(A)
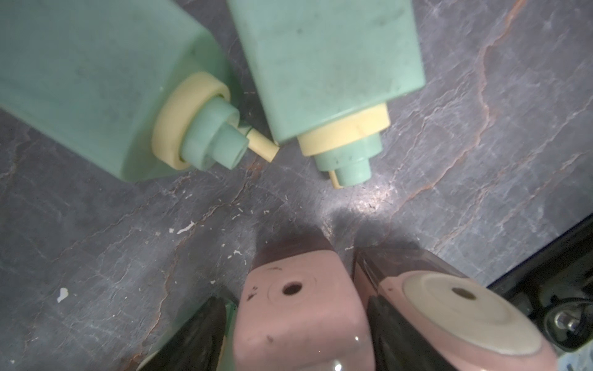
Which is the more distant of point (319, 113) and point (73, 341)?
Point (73, 341)

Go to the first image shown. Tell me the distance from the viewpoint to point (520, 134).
Approx. 0.148 metres

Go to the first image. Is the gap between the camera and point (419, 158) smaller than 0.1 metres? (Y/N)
N

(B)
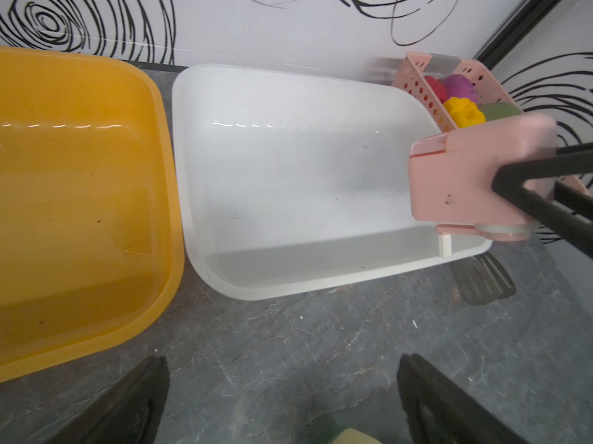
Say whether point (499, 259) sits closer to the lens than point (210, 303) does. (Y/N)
N

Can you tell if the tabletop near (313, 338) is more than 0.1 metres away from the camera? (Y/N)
Y

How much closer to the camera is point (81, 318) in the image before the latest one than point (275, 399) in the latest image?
0.073 metres

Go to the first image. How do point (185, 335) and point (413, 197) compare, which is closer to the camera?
Point (185, 335)

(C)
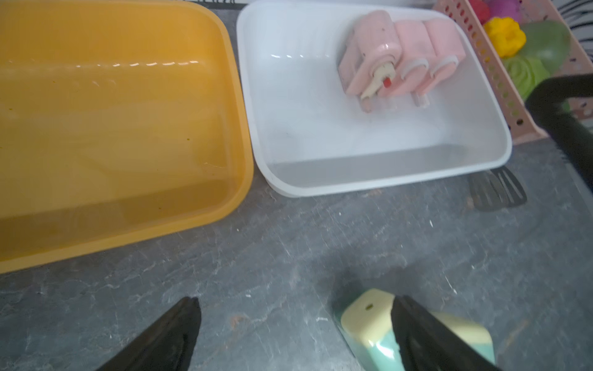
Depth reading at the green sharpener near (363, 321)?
Approx. 0.192 metres

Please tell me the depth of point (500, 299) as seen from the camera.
Approx. 0.298 metres

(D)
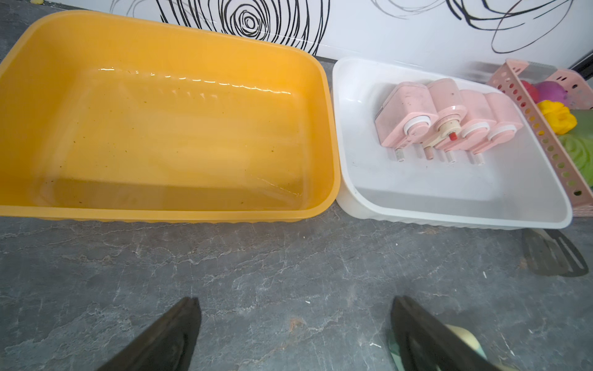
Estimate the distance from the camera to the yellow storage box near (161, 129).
Approx. 0.289 metres

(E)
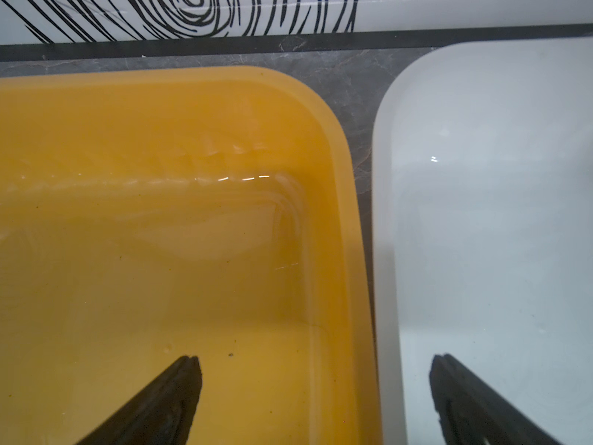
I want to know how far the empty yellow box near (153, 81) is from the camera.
Approx. 0.121 metres

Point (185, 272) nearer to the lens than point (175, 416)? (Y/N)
N

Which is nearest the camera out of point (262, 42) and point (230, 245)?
Point (230, 245)

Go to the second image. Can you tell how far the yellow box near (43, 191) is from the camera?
Approx. 0.221 metres

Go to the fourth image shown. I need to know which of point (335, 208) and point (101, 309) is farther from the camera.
Point (335, 208)

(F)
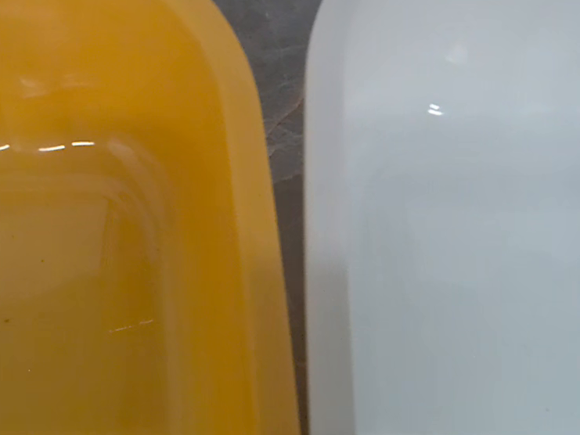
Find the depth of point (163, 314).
Approx. 0.158 metres

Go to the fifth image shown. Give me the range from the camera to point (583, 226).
Approx. 0.148 metres

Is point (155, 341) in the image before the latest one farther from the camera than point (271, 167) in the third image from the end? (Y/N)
N

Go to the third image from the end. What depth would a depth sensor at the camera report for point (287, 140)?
Approx. 0.323 metres

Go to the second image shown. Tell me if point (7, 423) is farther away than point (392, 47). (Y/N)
N

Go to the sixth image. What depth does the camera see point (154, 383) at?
Approx. 0.153 metres

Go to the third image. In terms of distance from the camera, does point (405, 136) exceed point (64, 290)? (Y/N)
Y

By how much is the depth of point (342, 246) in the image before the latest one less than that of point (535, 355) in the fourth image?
0.183 metres

